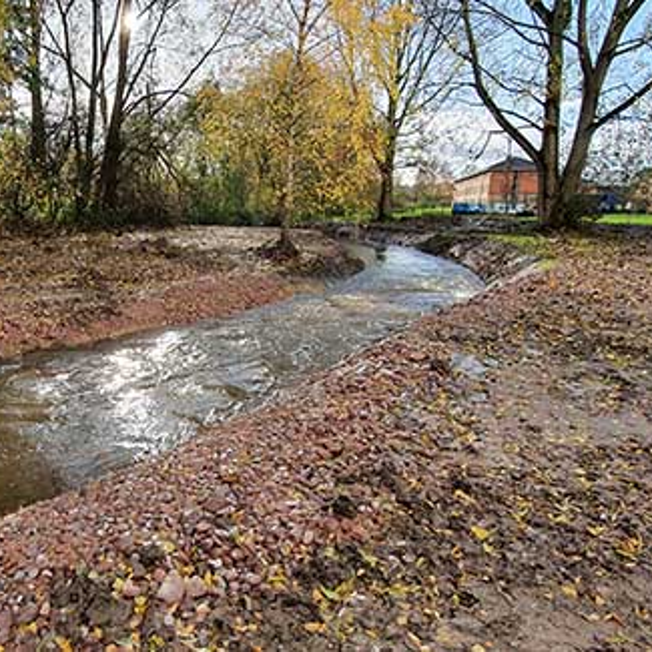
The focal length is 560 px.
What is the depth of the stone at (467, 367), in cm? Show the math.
Edges: (451, 357), (487, 370)
Real span ≈ 37.0 cm
Span in pixels = √((487 - 451)² + (370 - 357)²) = 38 px
Distance = focal length × real span / span in pixels = 560 × 37.0 / 38 = 545.3 cm
